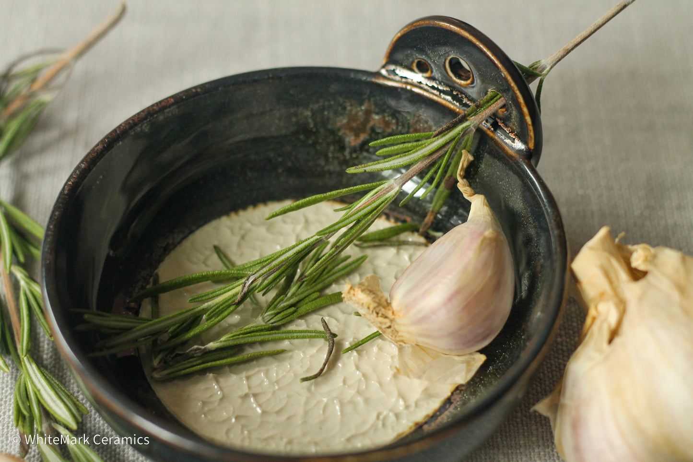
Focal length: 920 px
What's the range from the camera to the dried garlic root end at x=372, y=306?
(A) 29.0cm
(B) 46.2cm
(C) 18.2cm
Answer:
C
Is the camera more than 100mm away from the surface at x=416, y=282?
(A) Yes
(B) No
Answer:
A
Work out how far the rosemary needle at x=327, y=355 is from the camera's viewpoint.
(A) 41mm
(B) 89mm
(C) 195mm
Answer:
C
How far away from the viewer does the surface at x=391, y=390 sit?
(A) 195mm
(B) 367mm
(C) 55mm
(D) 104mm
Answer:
A
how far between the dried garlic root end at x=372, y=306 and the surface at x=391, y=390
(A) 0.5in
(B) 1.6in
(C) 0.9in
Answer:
C
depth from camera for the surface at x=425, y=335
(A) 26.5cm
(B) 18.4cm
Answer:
B
